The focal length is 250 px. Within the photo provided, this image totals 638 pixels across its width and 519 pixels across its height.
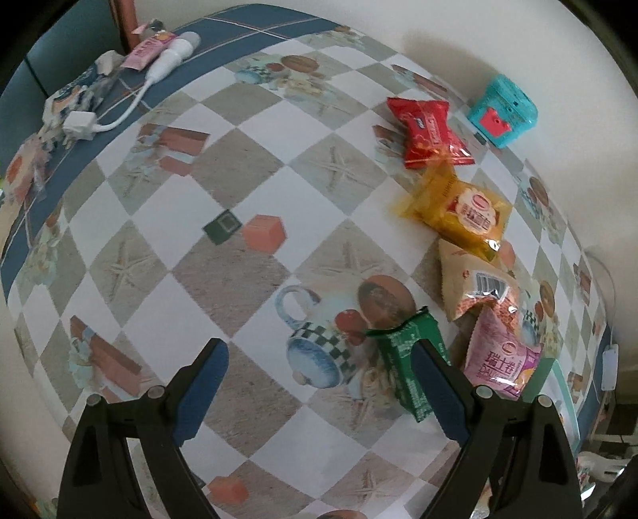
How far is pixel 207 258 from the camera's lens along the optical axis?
16.1 cm

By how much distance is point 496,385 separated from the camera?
148 millimetres

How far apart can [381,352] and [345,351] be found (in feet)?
0.09

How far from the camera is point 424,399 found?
0.14m

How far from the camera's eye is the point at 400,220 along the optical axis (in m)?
0.19

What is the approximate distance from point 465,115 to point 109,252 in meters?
0.46

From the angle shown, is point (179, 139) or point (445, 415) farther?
point (179, 139)

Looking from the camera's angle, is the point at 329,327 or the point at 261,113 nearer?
the point at 329,327

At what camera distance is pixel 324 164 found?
0.19m

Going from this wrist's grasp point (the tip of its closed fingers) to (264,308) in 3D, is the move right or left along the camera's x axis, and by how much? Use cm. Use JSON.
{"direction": "left", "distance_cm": 3.6}

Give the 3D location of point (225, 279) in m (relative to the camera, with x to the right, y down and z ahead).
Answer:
(-0.064, 0.003, 0.161)

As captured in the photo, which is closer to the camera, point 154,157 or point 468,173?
point 154,157

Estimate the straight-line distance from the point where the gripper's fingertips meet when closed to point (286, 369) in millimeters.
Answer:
44

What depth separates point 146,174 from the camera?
165 mm

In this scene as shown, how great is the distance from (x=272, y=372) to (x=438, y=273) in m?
0.15

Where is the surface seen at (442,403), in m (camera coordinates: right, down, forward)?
(0.046, 0.048, 0.074)

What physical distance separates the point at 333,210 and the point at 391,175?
0.07 m

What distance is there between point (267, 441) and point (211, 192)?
191mm

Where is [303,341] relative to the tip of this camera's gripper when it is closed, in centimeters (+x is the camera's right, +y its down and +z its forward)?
(-0.9, 1.1, 3.0)

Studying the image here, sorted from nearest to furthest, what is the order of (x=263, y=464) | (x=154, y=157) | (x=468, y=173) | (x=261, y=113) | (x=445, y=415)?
(x=445, y=415)
(x=263, y=464)
(x=154, y=157)
(x=261, y=113)
(x=468, y=173)

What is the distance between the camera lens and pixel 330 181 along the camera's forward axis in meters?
0.19

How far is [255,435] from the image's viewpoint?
0.462 ft

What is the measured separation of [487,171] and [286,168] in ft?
0.80

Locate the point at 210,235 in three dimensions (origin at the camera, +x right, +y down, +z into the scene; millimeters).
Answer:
(-79, -29, 165)

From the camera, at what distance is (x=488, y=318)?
0.513 feet

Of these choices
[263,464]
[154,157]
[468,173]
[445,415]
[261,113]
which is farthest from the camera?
[468,173]

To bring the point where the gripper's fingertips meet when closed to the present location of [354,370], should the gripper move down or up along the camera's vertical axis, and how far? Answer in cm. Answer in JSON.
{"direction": "down", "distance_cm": 3.3}
